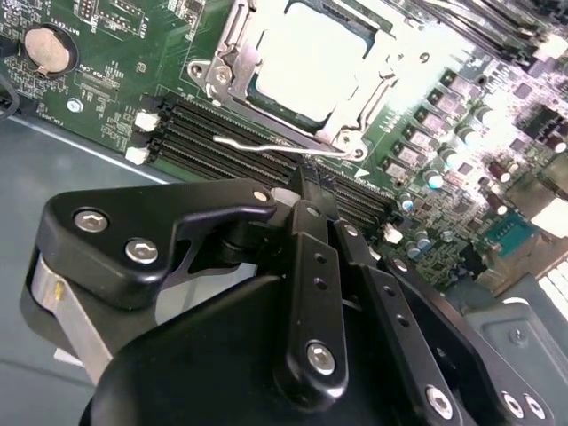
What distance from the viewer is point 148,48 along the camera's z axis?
0.17m

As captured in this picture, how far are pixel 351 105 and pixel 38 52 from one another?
0.15 metres

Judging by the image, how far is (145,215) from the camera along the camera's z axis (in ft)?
0.27

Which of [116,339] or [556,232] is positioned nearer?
[116,339]

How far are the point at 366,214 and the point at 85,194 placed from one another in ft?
0.54

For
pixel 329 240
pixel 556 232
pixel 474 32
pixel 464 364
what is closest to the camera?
pixel 464 364

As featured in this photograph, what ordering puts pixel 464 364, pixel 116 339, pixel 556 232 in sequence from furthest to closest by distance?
1. pixel 556 232
2. pixel 464 364
3. pixel 116 339

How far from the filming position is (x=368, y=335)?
8.3 cm

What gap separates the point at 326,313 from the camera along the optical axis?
0.07 meters

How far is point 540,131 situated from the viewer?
175 millimetres

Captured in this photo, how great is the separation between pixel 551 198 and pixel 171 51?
20.2cm

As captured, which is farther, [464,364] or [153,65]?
[153,65]

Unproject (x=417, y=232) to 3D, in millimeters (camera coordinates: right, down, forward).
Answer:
(85, 14, 221)

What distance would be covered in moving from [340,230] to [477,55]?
116 millimetres

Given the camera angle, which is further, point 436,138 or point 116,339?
point 436,138

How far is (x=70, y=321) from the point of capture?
7.1cm

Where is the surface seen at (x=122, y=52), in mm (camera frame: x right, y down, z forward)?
(-78, -77, 169)

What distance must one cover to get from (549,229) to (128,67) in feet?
0.76

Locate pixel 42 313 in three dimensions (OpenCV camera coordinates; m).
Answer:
(-0.054, 0.023, 0.079)

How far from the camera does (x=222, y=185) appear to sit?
0.353 feet

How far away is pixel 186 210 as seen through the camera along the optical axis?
9.0 centimetres

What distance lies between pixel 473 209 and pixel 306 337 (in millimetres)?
185

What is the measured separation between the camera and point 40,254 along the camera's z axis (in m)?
0.07
